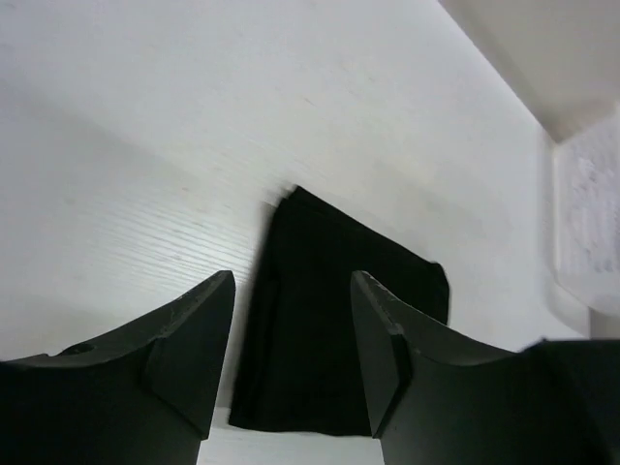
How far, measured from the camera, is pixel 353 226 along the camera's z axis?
33.0 cm

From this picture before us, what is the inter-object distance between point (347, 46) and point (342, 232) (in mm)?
191

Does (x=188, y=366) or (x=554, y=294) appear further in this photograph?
(x=554, y=294)

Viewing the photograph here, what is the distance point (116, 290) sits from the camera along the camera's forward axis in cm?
21.7

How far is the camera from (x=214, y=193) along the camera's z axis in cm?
26.3

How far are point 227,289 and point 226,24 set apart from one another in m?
0.233

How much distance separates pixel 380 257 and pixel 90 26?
27.6cm

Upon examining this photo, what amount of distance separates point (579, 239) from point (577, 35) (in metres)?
0.327

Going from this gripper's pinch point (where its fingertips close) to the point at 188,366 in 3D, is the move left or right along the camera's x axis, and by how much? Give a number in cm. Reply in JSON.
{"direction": "left", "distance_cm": 2.5}

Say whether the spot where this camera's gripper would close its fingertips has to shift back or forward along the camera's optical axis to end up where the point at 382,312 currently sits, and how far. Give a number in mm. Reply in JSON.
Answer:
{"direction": "back", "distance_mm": 51}

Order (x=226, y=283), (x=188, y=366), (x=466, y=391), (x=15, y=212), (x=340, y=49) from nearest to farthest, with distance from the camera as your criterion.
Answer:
(x=466, y=391) < (x=188, y=366) < (x=226, y=283) < (x=15, y=212) < (x=340, y=49)

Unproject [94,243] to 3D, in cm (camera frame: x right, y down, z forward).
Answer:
(-11.8, 0.3, 21.3)

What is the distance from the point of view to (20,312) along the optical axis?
18.9cm

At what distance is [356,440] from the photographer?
0.312 meters

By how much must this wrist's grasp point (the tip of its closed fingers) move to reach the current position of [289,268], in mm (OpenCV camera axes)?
(-5, 7, 135)

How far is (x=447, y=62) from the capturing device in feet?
1.607

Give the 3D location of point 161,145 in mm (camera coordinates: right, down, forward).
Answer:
(-92, -60, 244)

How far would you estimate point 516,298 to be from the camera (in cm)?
52.3

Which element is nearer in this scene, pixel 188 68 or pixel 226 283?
pixel 226 283

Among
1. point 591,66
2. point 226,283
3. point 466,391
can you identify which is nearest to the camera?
point 466,391

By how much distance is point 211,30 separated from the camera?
27.8cm

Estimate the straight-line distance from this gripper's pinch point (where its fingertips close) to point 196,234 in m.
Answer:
0.122

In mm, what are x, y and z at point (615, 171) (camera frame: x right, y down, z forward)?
(614, -129, 733)

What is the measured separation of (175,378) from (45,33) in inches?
8.90

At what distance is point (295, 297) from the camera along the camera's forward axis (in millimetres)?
284

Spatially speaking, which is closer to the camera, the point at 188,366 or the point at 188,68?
the point at 188,366

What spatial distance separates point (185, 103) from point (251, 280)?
13.1cm
